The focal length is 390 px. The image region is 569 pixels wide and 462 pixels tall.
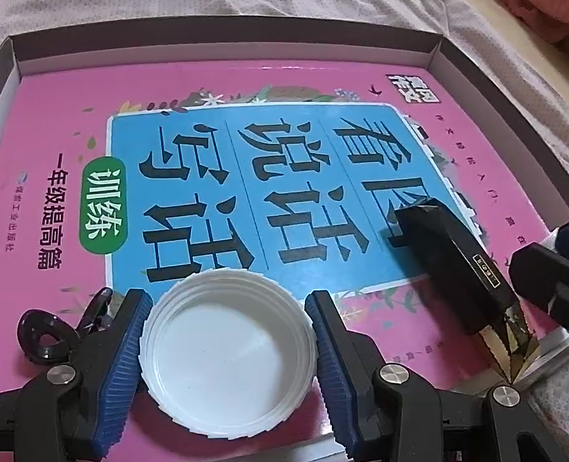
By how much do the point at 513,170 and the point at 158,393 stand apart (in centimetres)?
22.7

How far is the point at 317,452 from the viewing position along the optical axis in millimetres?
111

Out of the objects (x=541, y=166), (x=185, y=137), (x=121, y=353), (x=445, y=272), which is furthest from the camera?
(x=541, y=166)

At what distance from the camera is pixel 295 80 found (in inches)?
8.71

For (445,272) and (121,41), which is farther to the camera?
(121,41)

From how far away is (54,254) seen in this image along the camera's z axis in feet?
0.417

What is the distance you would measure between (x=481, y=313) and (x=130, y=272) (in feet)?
0.431

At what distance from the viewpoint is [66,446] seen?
6.1 cm

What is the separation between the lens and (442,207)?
0.505ft

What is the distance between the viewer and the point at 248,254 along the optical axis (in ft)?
0.478

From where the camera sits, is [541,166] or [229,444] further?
[541,166]

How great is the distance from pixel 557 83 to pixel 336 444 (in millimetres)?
532

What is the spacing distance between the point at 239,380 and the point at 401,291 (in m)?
0.076

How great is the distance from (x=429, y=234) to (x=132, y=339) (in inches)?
4.56

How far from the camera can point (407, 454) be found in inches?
2.37

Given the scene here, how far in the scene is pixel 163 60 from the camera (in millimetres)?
206

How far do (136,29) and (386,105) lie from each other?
15.7cm

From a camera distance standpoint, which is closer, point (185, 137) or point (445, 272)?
point (445, 272)

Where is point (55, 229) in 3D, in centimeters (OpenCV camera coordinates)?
(-8.9, 0.1, 13.3)

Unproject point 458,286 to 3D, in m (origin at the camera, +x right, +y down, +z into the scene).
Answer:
(0.068, 0.022, 0.141)

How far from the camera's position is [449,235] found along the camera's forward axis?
0.144 m

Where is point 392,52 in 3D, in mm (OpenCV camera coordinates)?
(81, -126, 252)

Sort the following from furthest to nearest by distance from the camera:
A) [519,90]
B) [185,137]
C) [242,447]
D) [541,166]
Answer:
1. [519,90]
2. [541,166]
3. [185,137]
4. [242,447]
